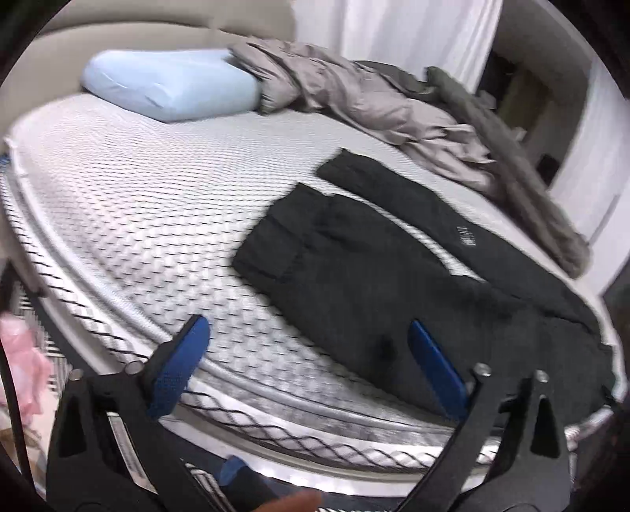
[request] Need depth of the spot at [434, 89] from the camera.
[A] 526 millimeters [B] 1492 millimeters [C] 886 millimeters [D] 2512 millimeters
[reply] C
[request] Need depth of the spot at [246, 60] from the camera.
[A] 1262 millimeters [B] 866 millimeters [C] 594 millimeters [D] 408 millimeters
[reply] C
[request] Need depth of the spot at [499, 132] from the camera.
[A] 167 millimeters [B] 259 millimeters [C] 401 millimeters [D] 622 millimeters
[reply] D
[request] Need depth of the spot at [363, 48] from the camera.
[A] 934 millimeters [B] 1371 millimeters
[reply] B
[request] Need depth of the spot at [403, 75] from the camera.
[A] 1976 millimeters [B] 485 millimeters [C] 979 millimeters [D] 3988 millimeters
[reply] C
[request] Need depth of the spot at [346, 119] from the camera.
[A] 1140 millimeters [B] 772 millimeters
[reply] B
